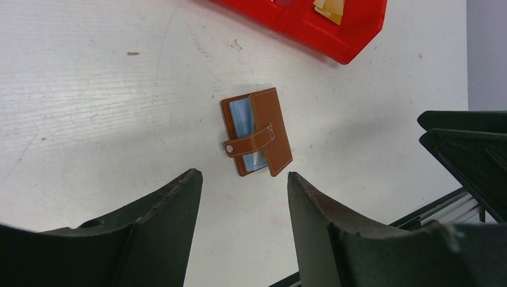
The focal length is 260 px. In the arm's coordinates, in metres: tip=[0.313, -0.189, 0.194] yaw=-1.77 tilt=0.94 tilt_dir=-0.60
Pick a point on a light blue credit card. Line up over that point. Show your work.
Light blue credit card: at (241, 115)
Going straight down, the gripper lands at: (176, 154)
Error right in the image ≈ 0.073 m
Error up in the image ≈ 0.047 m
Image right, in the arm's axes = (cos(yaw), sin(yaw)) = (cos(-1.77), sin(-1.77)) = (-0.198, -0.980)
Image up, in the arm's axes = (-sin(yaw), cos(yaw)) = (0.980, -0.198)
Move = error right · image right + error up · image up = 0.073 · (-0.198, -0.980) + 0.047 · (0.980, -0.198) = (0.032, -0.081) m
Goal = tip + move = (0.313, -0.189) + (0.032, -0.081) = (0.345, -0.270) m
Length of the move = √(0.032² + (-0.081)²) = 0.087 m
Already lined up (within 0.02 m)? 0.087 ≥ 0.02, so no
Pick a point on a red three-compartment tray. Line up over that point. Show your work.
Red three-compartment tray: at (335, 45)
Going straight down, the gripper lands at: (176, 154)
Error right in the image ≈ 0.207 m
Error up in the image ≈ 0.149 m
Image right, in the arm's axes = (cos(yaw), sin(yaw)) = (cos(-1.77), sin(-1.77)) = (-0.198, -0.980)
Image up, in the arm's axes = (-sin(yaw), cos(yaw)) = (0.980, -0.198)
Move = error right · image right + error up · image up = 0.207 · (-0.198, -0.980) + 0.149 · (0.980, -0.198) = (0.105, -0.232) m
Goal = tip + move = (0.313, -0.189) + (0.105, -0.232) = (0.418, -0.421) m
Length of the move = √(0.105² + (-0.232)²) = 0.255 m
Already lined up (within 0.02 m)? 0.255 ≥ 0.02, so no
